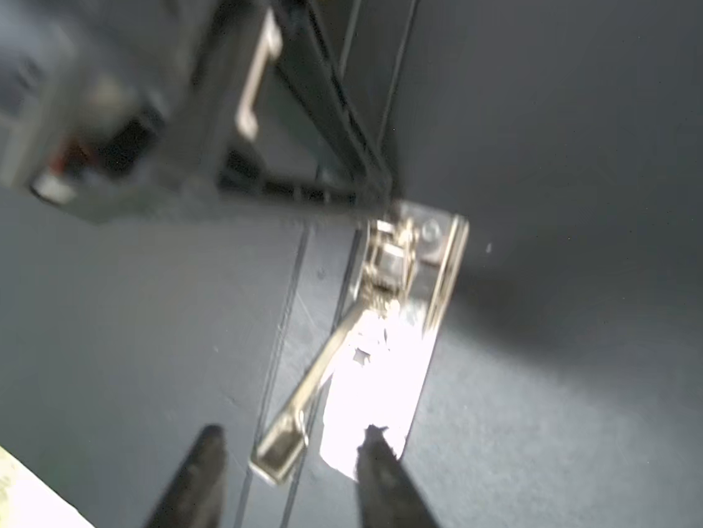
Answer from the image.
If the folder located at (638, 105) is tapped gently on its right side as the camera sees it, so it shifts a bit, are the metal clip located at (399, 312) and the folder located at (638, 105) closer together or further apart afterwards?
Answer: Closer together
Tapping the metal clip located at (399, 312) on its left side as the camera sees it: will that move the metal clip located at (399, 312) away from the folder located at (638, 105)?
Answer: No
